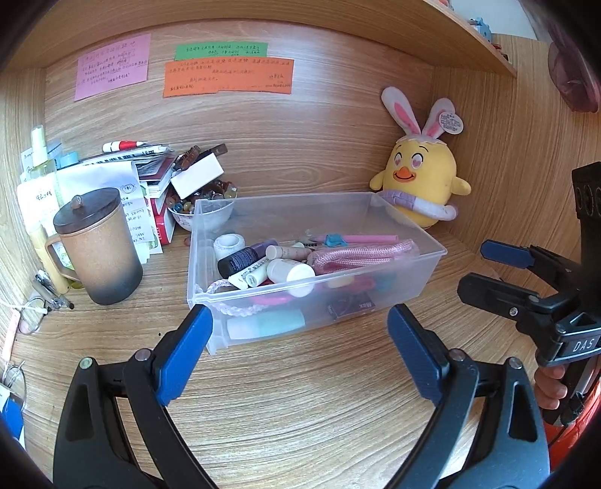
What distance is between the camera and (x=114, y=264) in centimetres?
18.6

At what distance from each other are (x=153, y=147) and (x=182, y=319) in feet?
0.668

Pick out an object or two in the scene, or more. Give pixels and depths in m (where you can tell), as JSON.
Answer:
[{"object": "teal bottle", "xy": [266, 325], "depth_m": 0.185}, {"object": "lidded brown mug", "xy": [97, 248]}, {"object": "small black box", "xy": [351, 306], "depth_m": 0.213}, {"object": "clear plastic bin", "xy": [286, 199]}, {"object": "dark purple bottle", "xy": [240, 257], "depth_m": 0.250}, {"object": "pink rope", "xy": [360, 255]}]

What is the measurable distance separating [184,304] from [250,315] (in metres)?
0.106

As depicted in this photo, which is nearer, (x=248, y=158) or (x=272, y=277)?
(x=272, y=277)

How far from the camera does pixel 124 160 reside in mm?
189

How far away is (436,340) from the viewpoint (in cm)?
7.4

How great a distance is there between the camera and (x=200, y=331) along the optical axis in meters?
0.093

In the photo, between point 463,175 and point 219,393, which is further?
point 463,175

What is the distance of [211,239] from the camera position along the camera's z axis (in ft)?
0.963

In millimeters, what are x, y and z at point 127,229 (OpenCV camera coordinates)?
(-195, -16, 206)

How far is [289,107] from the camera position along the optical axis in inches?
13.41

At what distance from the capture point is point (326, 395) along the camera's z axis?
161 millimetres

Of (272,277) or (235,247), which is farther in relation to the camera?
(235,247)

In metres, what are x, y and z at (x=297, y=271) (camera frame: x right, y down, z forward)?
(-0.003, 0.023, 0.194)

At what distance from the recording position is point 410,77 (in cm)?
35.3

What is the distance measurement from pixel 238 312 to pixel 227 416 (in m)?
0.087

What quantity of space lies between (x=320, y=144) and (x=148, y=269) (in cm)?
35.0
